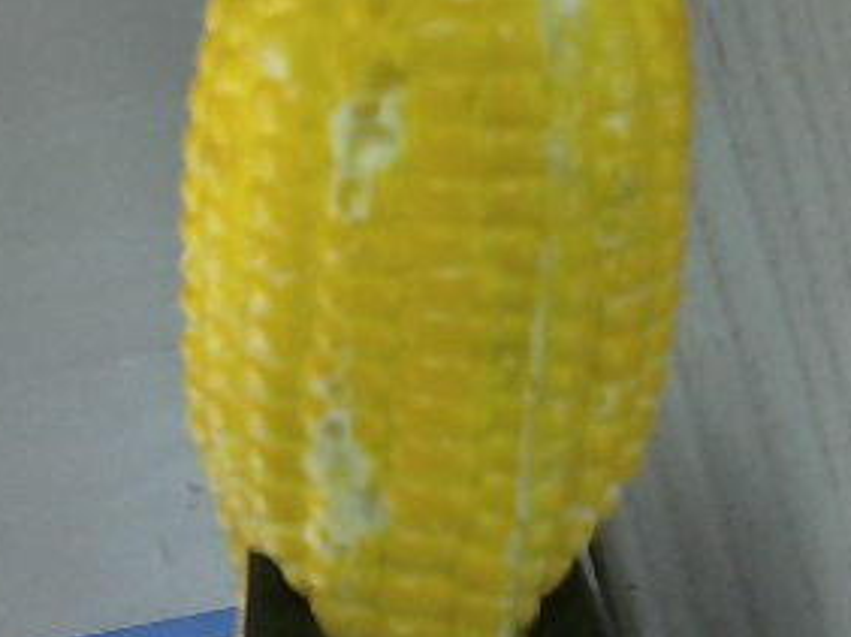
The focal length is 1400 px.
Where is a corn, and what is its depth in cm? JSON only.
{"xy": [436, 146], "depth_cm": 11.7}
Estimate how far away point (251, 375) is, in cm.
12.8
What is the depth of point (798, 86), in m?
0.30
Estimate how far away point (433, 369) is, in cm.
12.1
